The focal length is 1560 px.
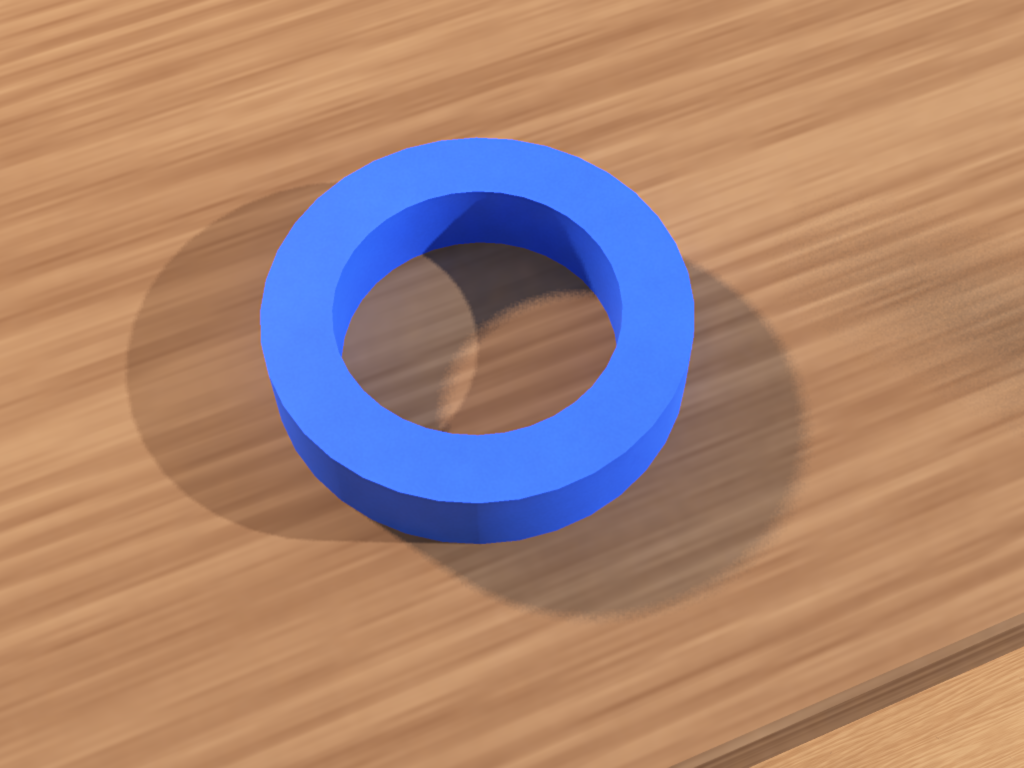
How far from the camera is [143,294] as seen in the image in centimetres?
44.0

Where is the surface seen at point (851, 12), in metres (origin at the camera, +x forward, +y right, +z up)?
(0.492, 0.107, 0.117)

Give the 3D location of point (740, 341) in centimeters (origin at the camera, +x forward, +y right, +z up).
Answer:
(43.0, 6.3, 1.2)

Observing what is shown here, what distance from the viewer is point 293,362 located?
40.0 centimetres

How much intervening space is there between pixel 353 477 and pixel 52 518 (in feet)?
0.271

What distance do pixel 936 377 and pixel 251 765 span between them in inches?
8.15

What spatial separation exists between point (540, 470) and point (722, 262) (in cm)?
9.8

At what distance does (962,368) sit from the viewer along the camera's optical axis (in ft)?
1.396

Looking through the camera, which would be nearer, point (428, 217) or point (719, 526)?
point (719, 526)

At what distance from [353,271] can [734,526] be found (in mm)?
123

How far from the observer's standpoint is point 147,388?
424mm

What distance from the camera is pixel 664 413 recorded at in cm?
39.5

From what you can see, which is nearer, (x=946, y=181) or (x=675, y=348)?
(x=675, y=348)

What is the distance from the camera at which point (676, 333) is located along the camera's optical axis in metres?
0.404

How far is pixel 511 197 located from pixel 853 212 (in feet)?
0.336

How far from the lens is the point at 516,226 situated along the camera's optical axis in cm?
43.9

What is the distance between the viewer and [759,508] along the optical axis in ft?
1.328

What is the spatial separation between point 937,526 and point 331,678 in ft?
0.522

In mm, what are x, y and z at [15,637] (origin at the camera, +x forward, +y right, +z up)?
(388, -124, -63)

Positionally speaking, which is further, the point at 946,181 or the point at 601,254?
the point at 946,181

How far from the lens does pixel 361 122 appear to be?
1.544 feet
